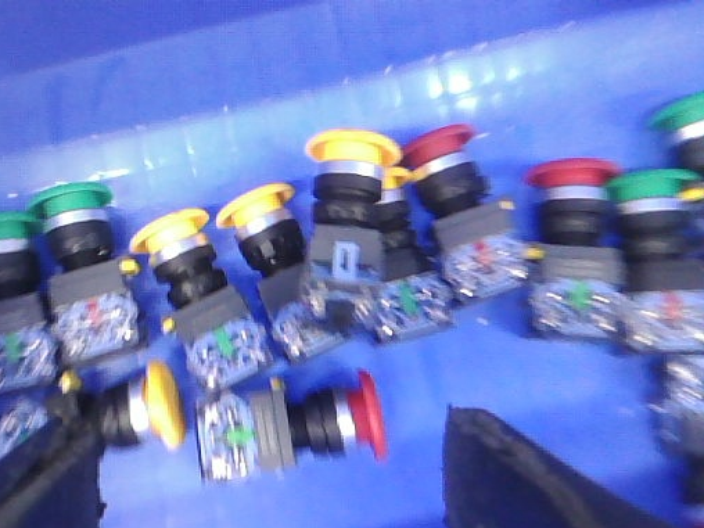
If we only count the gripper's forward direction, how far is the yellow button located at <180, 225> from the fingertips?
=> 0.183 m
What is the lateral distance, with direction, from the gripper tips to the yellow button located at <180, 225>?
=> Left: 0.032 m
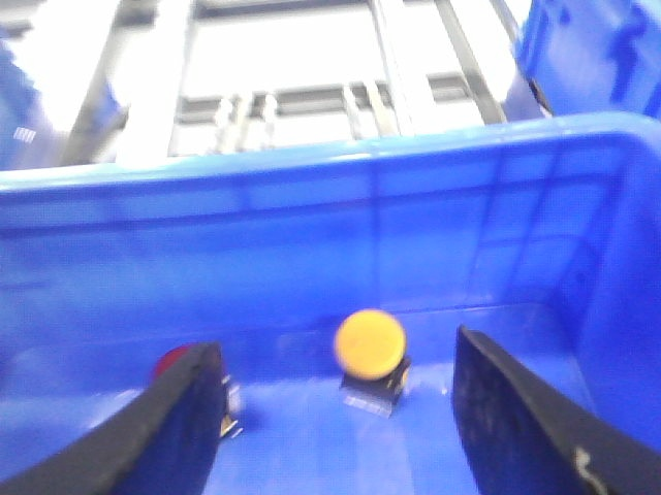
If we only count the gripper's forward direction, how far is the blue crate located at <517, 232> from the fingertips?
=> 0.186 m
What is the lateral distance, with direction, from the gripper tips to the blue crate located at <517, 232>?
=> Right: 0.112 m
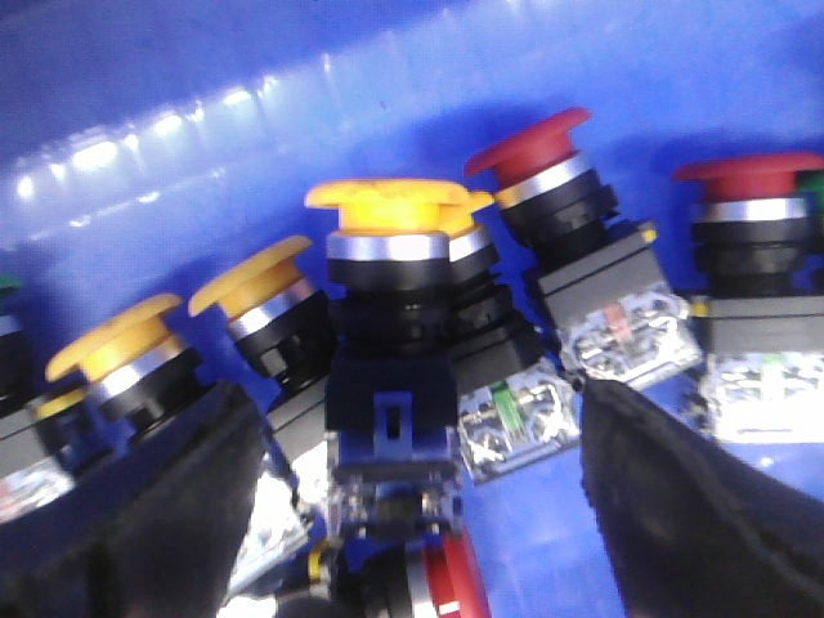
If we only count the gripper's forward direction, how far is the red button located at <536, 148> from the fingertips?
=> 0.059 m
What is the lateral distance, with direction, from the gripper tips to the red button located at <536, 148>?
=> Right: 0.031 m
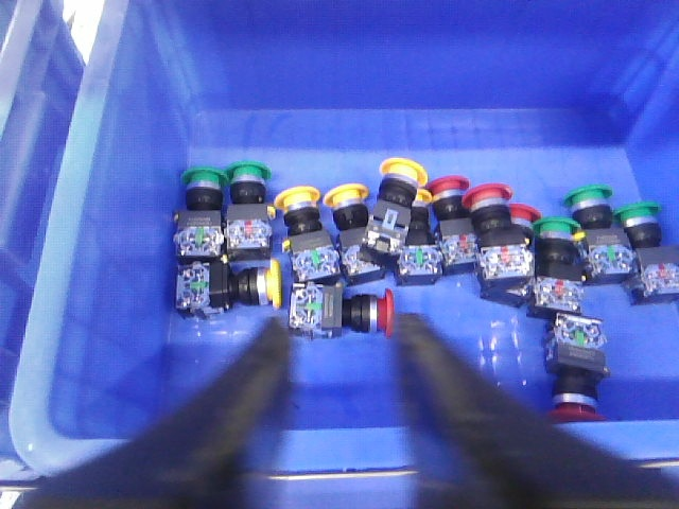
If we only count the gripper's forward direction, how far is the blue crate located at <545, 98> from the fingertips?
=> 0.388 m
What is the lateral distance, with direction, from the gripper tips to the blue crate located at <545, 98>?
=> Right: 0.191 m
